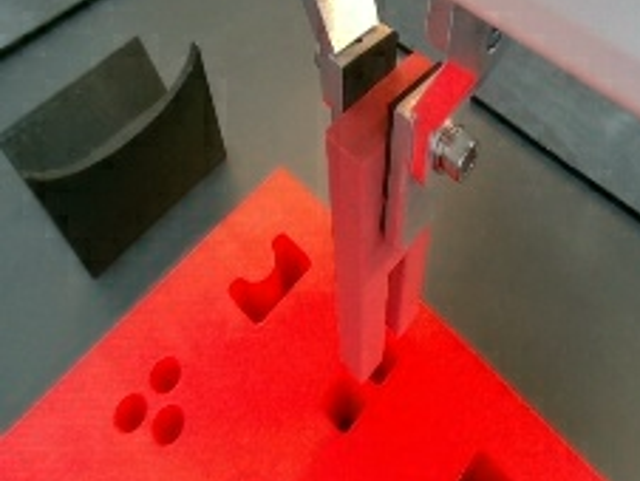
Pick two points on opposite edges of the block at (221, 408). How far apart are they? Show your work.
Real size ≈ 24.0 cm
Endpoints: (32, 408), (530, 408)
Size in pixels = 530 - 32 = 498 px
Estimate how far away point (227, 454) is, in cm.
20.3
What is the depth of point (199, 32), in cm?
41.9
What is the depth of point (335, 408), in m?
0.23
